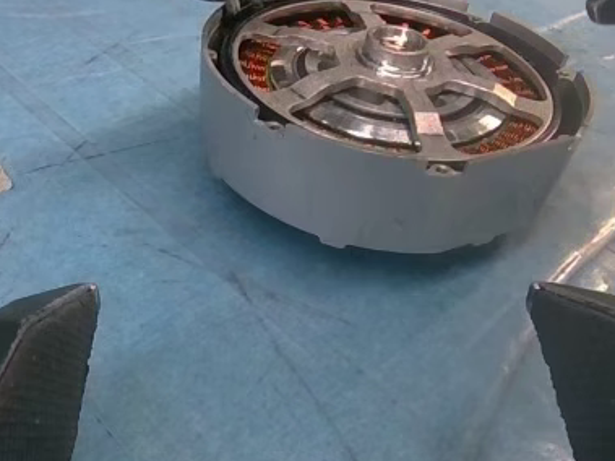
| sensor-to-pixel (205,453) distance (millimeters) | 107 |
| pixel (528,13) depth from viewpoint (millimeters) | 285 |
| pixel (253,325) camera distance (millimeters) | 132 |
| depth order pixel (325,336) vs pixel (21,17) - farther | pixel (21,17) |
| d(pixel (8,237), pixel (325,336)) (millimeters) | 75 |
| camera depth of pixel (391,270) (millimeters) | 151 |
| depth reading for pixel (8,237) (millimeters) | 140 |
